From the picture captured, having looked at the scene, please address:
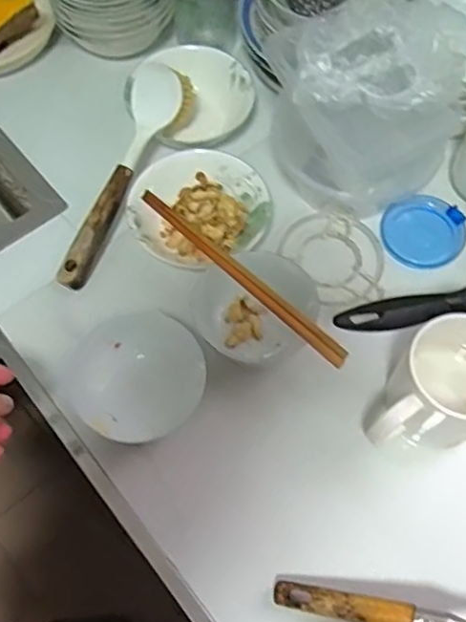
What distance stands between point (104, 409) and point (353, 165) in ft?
1.06

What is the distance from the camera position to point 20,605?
1.32m

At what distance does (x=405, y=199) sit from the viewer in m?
0.65

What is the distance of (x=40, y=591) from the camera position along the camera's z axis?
1.34m

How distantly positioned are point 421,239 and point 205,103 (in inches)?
11.13

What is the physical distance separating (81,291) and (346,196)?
0.929ft

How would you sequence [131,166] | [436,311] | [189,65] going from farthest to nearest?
[189,65]
[131,166]
[436,311]

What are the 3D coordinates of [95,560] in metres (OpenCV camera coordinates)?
(-0.307, 0.555, 1.381)

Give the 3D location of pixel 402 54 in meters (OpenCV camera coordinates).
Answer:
(0.140, -0.210, 0.524)

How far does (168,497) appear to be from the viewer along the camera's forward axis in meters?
0.55

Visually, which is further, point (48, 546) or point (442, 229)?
point (48, 546)

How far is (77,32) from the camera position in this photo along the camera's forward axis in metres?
0.73

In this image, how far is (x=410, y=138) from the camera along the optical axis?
562 millimetres

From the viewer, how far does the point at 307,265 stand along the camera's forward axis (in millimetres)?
705

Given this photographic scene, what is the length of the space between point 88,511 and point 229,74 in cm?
102.1

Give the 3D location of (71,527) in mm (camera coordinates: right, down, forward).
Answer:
(-355, 476, 1365)

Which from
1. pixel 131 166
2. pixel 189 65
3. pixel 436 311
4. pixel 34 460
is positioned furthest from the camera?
pixel 34 460

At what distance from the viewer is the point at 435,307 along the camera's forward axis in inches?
20.51

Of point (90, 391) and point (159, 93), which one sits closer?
point (90, 391)

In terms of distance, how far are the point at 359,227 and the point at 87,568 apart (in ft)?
3.56

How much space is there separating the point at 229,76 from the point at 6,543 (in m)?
1.07

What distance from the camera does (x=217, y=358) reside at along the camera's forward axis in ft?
1.87

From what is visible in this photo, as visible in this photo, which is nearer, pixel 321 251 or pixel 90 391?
pixel 90 391
